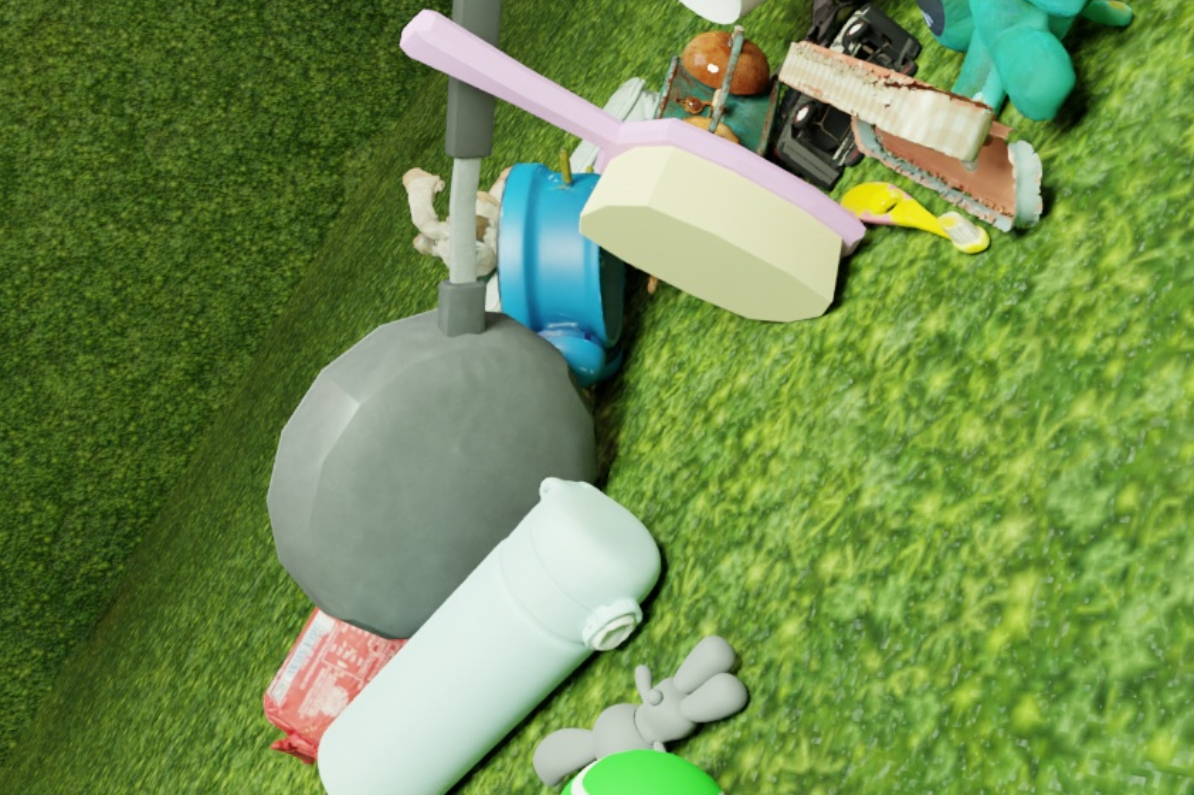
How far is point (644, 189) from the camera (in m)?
0.560
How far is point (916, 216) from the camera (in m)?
0.563
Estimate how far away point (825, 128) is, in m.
0.652
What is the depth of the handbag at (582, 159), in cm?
89.0
